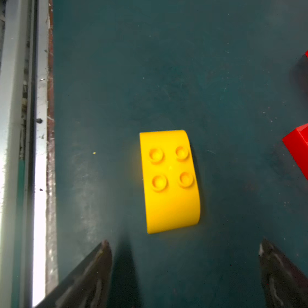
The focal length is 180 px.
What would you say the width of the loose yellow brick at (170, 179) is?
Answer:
The loose yellow brick at (170, 179) is roughly 3.1 cm across.
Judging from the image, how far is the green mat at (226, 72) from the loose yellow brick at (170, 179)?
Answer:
distance from the green mat at (226, 72) to the loose yellow brick at (170, 179) is roughly 12.5 cm
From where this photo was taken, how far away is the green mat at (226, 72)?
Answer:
The green mat at (226, 72) has a depth from the camera of 18.3 cm.
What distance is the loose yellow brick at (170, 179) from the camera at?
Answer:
The loose yellow brick at (170, 179) lies at roughly 10.9 cm from the camera.
